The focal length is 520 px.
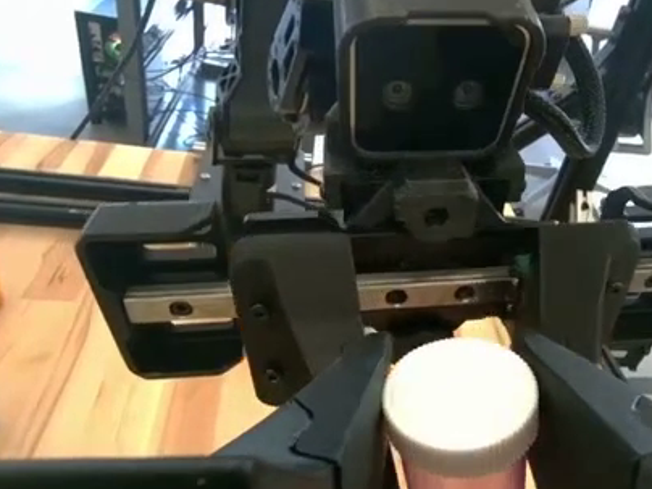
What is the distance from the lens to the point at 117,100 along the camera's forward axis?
2.463m

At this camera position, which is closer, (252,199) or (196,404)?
(196,404)

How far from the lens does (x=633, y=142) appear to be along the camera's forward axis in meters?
2.106

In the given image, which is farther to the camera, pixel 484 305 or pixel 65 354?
pixel 65 354

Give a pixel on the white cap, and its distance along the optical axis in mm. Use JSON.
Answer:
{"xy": [460, 401], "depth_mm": 79}

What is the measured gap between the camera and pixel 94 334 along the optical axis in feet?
1.505

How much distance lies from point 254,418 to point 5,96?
2694 millimetres

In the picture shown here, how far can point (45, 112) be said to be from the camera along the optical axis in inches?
98.85

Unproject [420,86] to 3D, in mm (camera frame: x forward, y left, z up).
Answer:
(128, -23, 39)

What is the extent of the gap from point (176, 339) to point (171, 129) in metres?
2.297

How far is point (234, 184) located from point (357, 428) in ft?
1.677

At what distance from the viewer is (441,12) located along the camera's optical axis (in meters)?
0.115

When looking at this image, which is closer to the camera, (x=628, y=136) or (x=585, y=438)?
(x=585, y=438)

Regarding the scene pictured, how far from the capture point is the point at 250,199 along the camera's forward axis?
1.867ft

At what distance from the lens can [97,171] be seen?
0.662 meters

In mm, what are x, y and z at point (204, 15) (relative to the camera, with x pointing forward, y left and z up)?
(2875, 620, 1191)

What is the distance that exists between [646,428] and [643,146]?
2.429m

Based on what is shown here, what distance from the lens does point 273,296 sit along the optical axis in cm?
12.9
